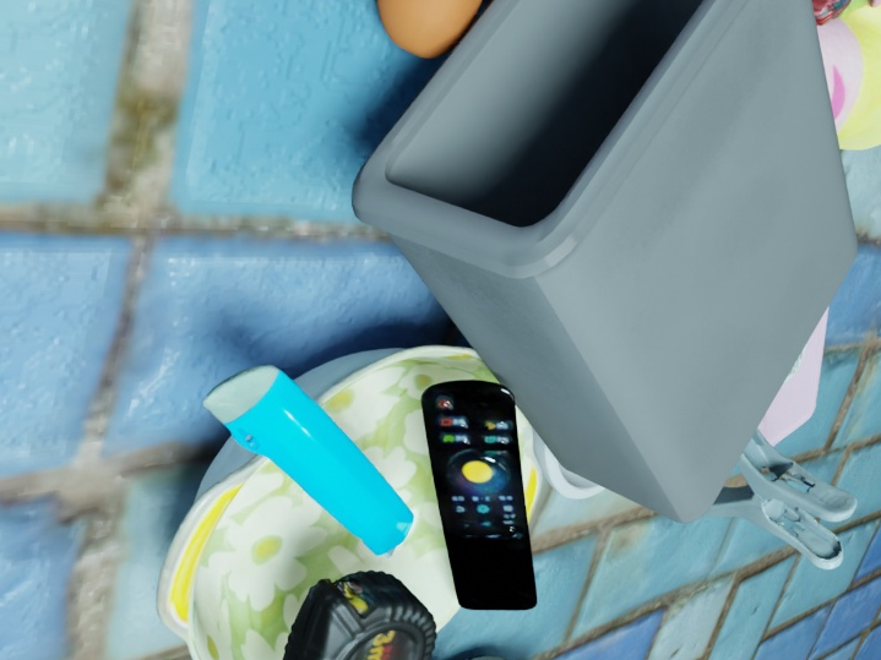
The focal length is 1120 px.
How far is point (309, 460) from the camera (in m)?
0.44
